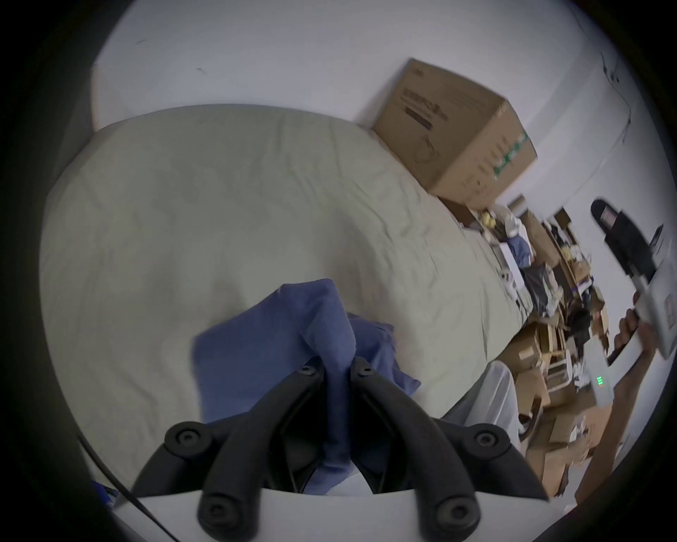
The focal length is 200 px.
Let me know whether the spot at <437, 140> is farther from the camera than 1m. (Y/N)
N
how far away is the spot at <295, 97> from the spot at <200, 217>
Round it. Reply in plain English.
The real-world distance between the spot at <200, 217> and the spot at <295, 97> is approximately 0.83m.
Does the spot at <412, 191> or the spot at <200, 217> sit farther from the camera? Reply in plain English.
Of the spot at <412, 191> and the spot at <200, 217>, the camera is farther from the spot at <412, 191>.
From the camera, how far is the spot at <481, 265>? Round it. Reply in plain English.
Measured from the camera, the spot at <481, 265> is 0.57m away.
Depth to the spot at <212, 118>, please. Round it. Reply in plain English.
The spot at <212, 118> sits 0.47m from the camera.
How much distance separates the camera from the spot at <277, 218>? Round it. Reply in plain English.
The spot at <277, 218> sits 0.34m from the camera.
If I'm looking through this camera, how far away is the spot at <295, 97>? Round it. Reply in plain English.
In this image, the depth of the spot at <295, 97> is roughly 0.69m.
